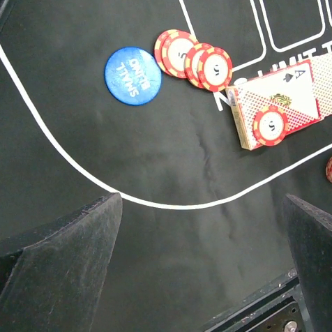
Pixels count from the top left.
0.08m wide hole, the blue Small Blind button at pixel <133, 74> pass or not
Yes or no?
yes

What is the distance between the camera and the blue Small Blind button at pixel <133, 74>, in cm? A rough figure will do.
It's roughly 24cm from the lens.

